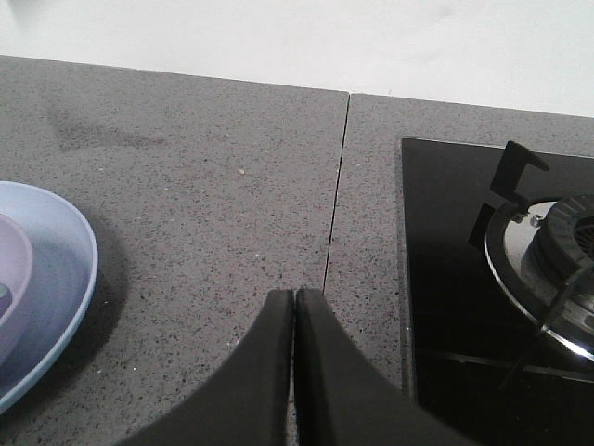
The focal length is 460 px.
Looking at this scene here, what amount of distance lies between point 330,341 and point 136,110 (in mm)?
457

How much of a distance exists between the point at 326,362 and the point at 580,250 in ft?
1.009

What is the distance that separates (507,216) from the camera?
384 mm

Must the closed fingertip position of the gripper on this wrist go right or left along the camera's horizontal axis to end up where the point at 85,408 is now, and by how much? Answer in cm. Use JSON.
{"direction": "left", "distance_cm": 11.1}

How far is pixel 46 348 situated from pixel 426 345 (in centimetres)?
22.2

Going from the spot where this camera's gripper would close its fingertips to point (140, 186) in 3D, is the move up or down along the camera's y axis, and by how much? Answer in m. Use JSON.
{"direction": "up", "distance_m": 0.047}

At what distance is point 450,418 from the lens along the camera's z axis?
0.824 ft

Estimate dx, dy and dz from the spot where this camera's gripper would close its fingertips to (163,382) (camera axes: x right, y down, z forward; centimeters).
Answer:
(-7.4, 6.8, 13.9)

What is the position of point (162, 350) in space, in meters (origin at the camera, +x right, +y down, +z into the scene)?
(-0.079, 0.085, 0.274)

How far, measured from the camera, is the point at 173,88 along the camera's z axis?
0.533 m

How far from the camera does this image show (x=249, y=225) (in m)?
0.366

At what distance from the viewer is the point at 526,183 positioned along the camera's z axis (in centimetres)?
42.0

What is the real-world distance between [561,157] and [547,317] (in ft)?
0.732

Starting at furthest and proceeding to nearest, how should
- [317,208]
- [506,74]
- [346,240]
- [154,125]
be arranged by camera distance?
[506,74]
[154,125]
[317,208]
[346,240]

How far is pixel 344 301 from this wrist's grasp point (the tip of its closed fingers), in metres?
0.199

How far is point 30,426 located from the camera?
0.773 ft

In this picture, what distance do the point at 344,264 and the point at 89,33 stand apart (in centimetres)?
46.1

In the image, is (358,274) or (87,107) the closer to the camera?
(358,274)

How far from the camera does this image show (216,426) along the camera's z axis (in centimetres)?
6.1

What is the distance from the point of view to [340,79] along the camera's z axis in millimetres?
556

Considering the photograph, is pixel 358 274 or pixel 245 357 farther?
pixel 358 274

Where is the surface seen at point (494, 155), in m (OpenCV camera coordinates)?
(0.191, -0.050, 0.453)

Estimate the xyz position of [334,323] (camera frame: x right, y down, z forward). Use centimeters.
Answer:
(0.8, 2.5, 9.8)

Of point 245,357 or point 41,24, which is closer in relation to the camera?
point 245,357

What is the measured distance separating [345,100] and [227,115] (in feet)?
0.460

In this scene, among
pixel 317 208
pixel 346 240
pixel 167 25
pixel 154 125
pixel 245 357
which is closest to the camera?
pixel 245 357

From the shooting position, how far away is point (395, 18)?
49.8 centimetres
